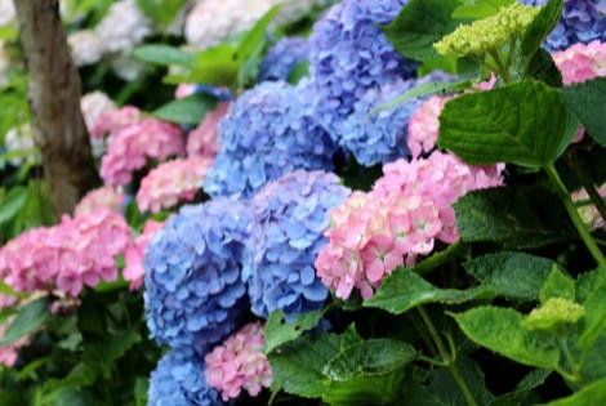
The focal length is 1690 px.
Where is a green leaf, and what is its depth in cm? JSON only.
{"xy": [506, 125], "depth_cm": 149.9}
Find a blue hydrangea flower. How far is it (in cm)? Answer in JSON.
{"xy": [196, 275], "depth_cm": 198.4}
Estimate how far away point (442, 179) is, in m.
1.724
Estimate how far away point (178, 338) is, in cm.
200.9
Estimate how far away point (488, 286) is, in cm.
150.3
